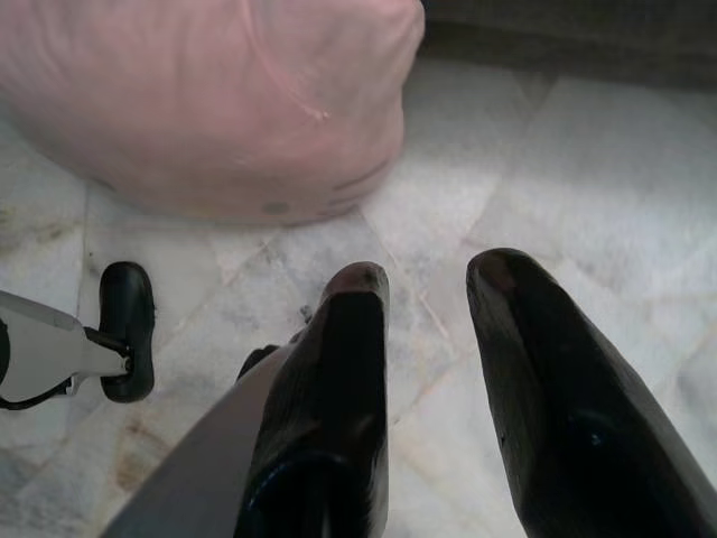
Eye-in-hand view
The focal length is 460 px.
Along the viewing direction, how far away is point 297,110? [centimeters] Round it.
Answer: 35 cm
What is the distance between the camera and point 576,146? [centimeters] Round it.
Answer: 63 cm
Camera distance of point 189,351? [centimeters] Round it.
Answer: 64 cm
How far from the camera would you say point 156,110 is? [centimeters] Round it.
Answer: 35 cm
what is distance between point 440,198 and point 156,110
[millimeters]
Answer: 389 mm
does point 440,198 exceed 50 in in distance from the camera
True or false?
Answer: false
